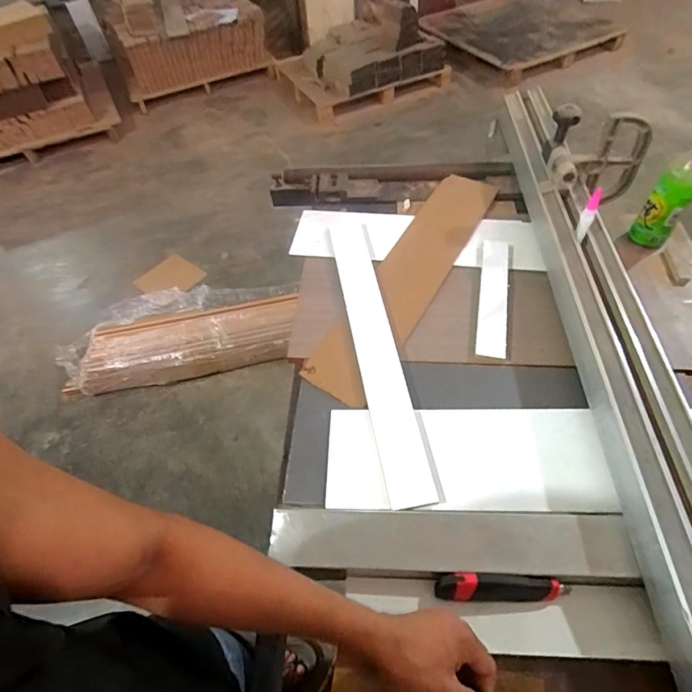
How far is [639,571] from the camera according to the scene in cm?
48.8

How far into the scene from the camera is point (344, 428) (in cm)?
65.8

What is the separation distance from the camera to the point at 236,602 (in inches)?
14.49

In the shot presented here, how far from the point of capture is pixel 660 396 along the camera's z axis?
1.799ft

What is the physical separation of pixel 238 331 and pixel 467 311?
3.502ft

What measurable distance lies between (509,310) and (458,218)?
10.02 inches

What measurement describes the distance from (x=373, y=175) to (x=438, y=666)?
93.4cm

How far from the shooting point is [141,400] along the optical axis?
5.365ft

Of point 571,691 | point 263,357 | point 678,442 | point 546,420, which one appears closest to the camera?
point 571,691

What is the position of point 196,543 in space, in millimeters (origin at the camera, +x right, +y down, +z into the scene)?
(-125, 166, 361)

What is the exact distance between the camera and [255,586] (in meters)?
0.37

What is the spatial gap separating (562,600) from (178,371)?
1.44 meters

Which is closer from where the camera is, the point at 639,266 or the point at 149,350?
the point at 639,266

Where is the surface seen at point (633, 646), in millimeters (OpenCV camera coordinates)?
(316, 331, 474)

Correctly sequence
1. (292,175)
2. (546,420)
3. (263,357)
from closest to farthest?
1. (546,420)
2. (292,175)
3. (263,357)

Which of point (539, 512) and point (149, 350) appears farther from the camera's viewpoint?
point (149, 350)

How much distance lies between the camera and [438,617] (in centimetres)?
43.2

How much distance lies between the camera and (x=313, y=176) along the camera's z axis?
1.01 m

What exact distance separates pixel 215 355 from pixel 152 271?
2.416 feet

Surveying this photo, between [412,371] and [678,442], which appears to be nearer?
[678,442]

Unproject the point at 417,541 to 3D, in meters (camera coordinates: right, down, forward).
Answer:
(0.088, 0.239, 0.526)

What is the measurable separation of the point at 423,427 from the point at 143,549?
0.42 metres

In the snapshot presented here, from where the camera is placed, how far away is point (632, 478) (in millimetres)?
509
